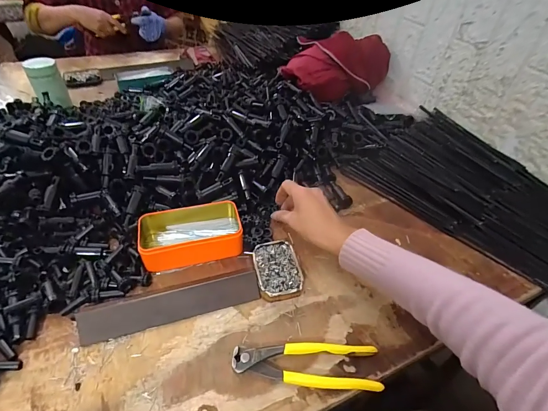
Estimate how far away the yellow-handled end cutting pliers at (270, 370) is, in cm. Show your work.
Edge pixels: (237, 373), (377, 381)
True size parallel to the image plane ≈ 16.2 cm
Size in the image = sqrt((377 - 237)^2 + (381 - 373)^2) = 140 px
Focal length ≈ 320 px
Depth = focal length * true size / size in the image = 320 * 16.2 / 140 = 37.0 cm
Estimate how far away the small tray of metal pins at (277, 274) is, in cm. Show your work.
Edge pixels: (271, 241), (285, 299)
True size parallel to the image plane ≈ 8.5 cm
Size in the image = sqrt((285 - 271)^2 + (299 - 241)^2) = 60 px
Depth = focal length * true size / size in the image = 320 * 8.5 / 60 = 45.3 cm
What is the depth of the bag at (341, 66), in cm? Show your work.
Edge pixels: (279, 73), (390, 54)
True size parallel to the image plane ≈ 27.5 cm
Size in the image = sqrt((390 - 279)^2 + (73 - 54)^2) = 113 px
Depth = focal length * true size / size in the image = 320 * 27.5 / 113 = 77.9 cm
